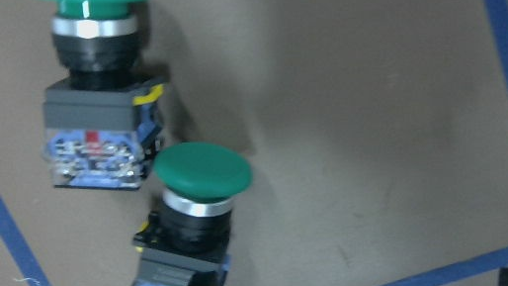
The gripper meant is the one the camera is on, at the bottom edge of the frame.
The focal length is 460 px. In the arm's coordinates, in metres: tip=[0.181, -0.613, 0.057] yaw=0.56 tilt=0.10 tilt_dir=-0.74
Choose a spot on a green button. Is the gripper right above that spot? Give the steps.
Green button: pixel (203, 172)
Going straight down, the gripper lands at: (343, 214)
Offset right in the picture ≈ -0.057 m
Offset up in the picture ≈ 0.032 m
Picture right, in the arm's axes = (cos(yaw), sin(yaw)) = (cos(0.56), sin(0.56)) = (0.847, 0.531)
Picture up, in the arm's axes = (-sin(yaw), cos(yaw)) = (-0.531, 0.847)
Move = offset right · picture right + offset up · picture up = -0.057 · (0.847, 0.531) + 0.032 · (-0.531, 0.847) = (-0.065, -0.003) m
New position = tip + move = (0.181, -0.613) + (-0.065, -0.003) = (0.116, -0.616) m
Length of the move = √((-0.065)² + (-0.003)²) = 0.065 m
Lined up (within 0.02 m)? 0.065 ≥ 0.02, so no
